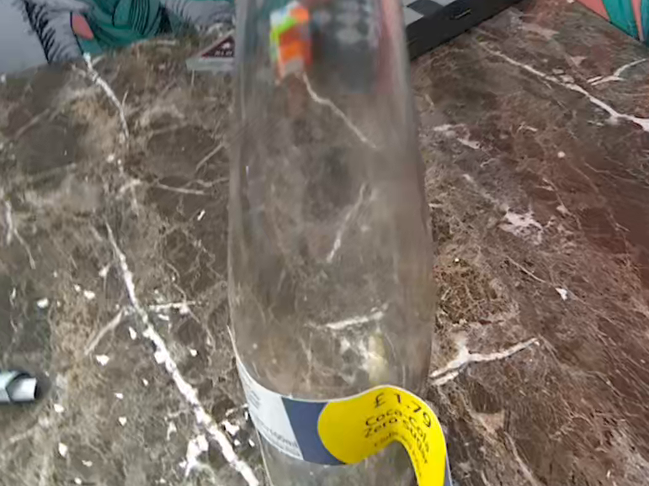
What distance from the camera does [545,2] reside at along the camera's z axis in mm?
608

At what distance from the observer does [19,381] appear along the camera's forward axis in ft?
1.10

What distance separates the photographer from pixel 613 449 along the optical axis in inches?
11.59

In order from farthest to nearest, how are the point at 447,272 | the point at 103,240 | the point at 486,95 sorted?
the point at 486,95 → the point at 103,240 → the point at 447,272

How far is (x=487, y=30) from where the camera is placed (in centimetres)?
57.7

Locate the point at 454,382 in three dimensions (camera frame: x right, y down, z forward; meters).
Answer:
(0.075, 0.076, 0.326)

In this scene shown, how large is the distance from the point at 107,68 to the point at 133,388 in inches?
14.31

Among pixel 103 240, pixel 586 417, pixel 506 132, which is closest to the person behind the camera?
pixel 586 417

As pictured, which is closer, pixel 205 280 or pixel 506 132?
pixel 205 280

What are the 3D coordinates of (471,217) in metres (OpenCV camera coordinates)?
(0.108, -0.017, 0.411)

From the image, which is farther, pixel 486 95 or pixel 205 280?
pixel 486 95

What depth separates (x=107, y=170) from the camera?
0.48 meters

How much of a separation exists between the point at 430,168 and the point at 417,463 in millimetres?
296

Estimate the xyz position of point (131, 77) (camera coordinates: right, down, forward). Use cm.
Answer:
(-19.1, -15.3, 56.8)

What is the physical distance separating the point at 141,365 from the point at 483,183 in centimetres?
27.2

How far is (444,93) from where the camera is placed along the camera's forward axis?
0.51m

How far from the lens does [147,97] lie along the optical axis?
54.5cm

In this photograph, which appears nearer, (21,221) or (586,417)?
(586,417)

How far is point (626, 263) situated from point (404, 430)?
261 mm

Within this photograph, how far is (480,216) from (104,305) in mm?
268

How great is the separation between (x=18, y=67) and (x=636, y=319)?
0.65m

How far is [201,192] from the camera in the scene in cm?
44.9

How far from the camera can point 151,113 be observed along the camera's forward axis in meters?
0.53
